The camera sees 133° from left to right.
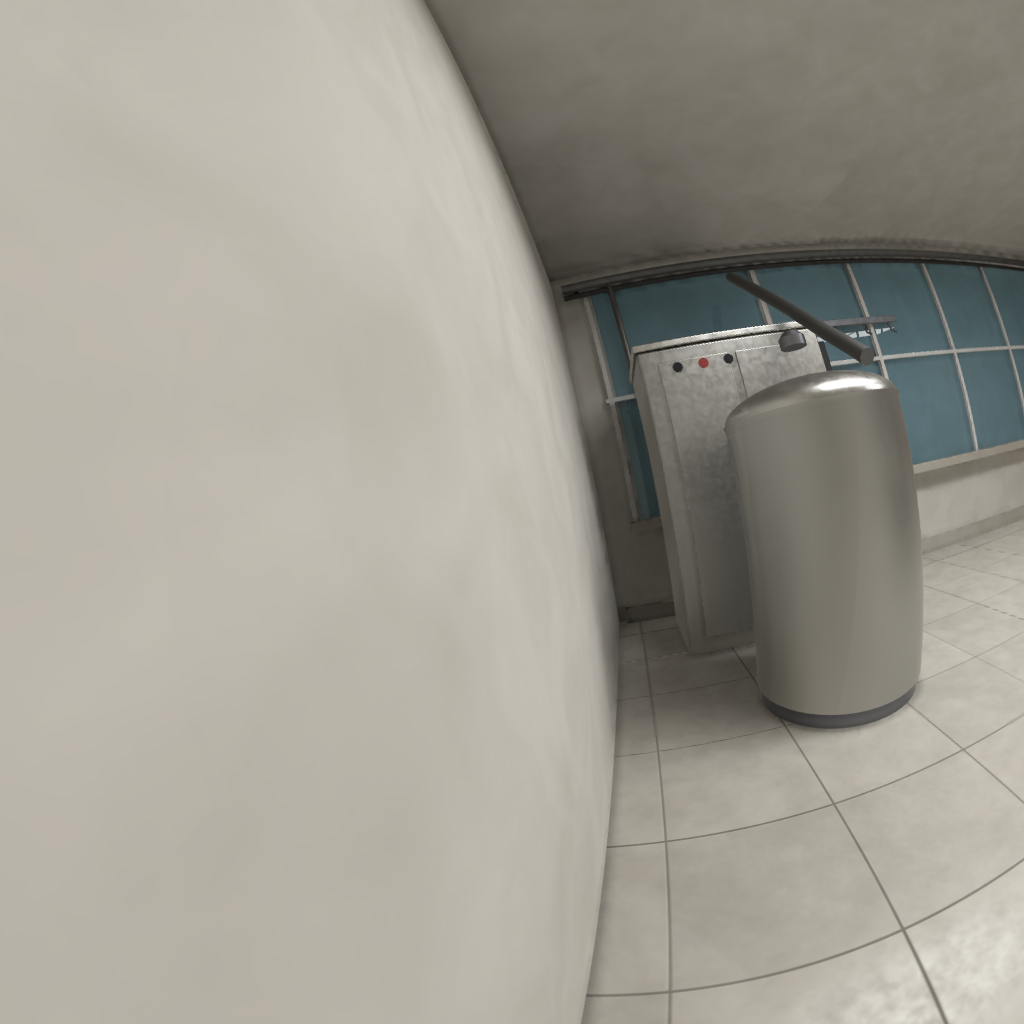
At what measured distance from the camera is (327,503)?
275 millimetres

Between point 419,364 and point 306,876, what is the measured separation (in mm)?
475

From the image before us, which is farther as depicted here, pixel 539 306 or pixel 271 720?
pixel 539 306

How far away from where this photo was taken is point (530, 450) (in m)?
1.04

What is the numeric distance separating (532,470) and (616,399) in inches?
120.25

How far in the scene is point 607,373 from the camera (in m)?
3.87

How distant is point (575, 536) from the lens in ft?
5.33

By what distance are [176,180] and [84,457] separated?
0.559 feet

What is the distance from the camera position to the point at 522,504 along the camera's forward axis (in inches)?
33.38

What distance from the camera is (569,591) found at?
123.5cm

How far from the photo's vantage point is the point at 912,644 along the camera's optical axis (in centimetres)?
126.4

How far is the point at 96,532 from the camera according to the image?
11.6 centimetres

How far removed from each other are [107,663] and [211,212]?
24.7 centimetres

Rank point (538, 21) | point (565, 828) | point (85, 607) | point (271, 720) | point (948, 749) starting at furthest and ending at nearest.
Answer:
point (538, 21)
point (948, 749)
point (565, 828)
point (271, 720)
point (85, 607)

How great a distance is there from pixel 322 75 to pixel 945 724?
2.48 meters

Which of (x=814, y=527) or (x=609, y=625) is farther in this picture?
(x=609, y=625)

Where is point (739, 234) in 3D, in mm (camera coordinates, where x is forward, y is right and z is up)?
(3208, 2142, 2613)

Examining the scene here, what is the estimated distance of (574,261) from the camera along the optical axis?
361.0 cm

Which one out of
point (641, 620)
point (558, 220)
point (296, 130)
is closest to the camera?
point (296, 130)

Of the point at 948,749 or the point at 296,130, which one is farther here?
the point at 948,749

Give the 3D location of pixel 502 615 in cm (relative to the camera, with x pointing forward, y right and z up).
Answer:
(59.6, -1.3, -14.2)

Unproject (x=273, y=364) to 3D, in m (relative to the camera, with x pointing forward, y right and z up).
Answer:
(0.237, -0.148, 0.092)

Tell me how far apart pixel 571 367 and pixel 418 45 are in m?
3.34
